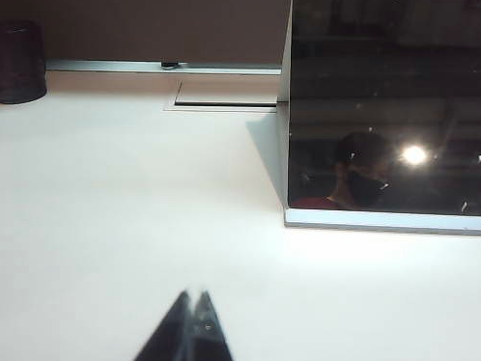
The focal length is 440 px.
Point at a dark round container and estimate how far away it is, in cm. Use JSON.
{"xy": [11, 62], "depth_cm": 58.3}
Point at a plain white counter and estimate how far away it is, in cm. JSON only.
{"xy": [67, 222], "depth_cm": 37.6}
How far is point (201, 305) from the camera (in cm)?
29.8
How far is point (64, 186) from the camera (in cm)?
42.5
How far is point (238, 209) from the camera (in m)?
0.40
